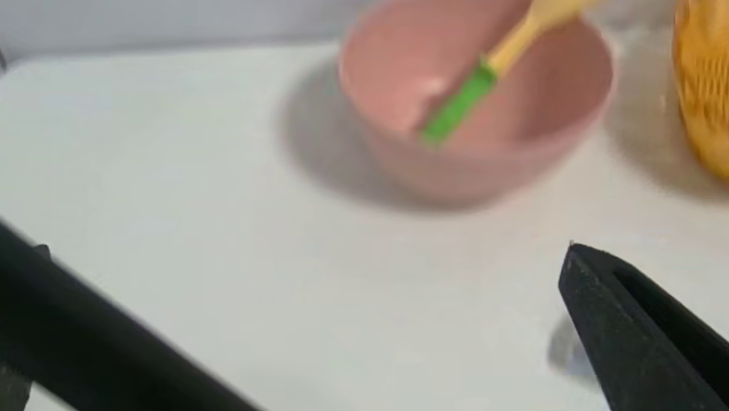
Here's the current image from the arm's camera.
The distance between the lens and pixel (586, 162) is 18.7 in.
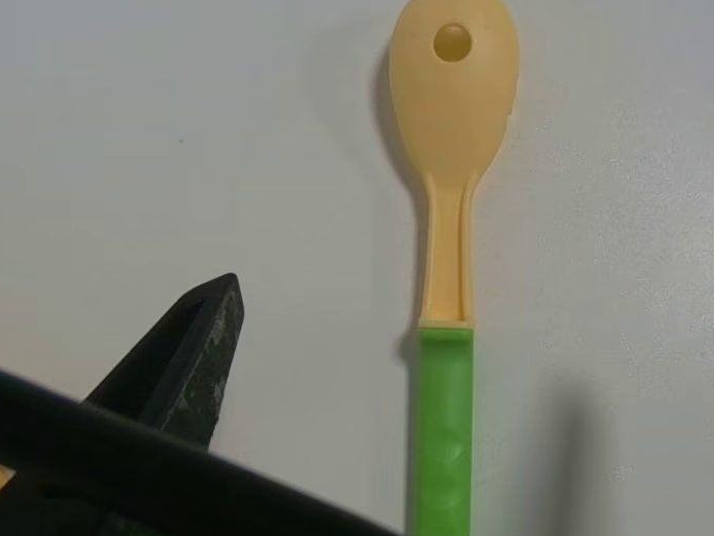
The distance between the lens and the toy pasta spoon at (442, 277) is 7.2 in.
